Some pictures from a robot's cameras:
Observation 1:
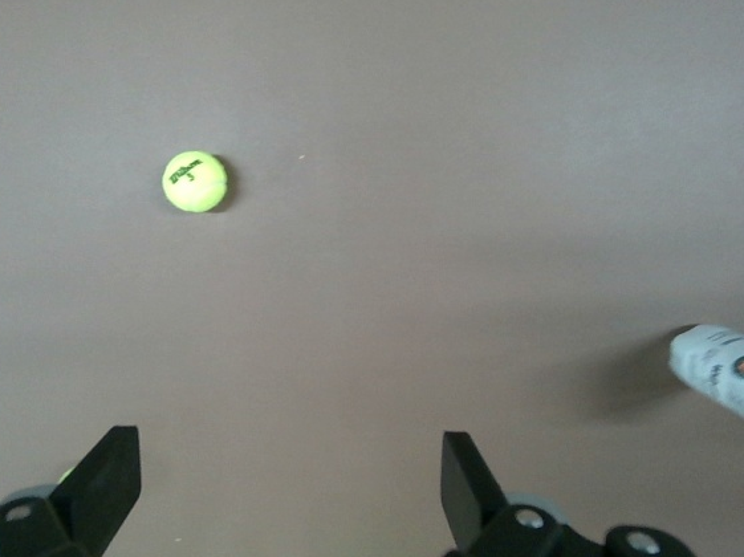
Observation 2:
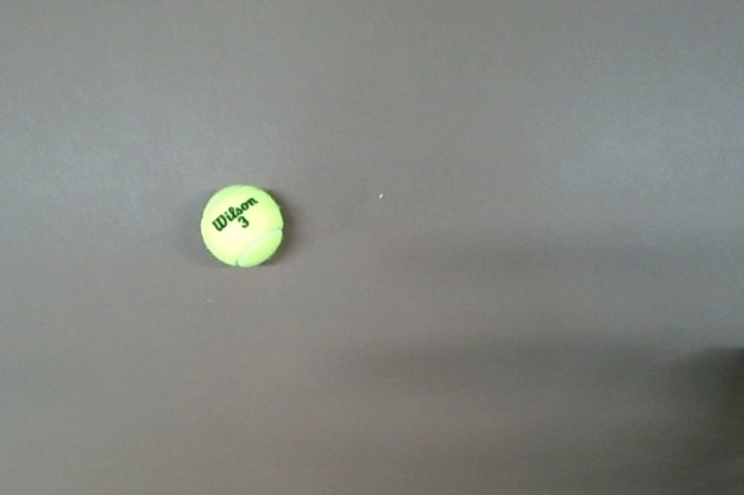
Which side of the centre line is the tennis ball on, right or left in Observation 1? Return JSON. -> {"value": "left"}
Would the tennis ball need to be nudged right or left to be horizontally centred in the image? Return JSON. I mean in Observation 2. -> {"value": "right"}
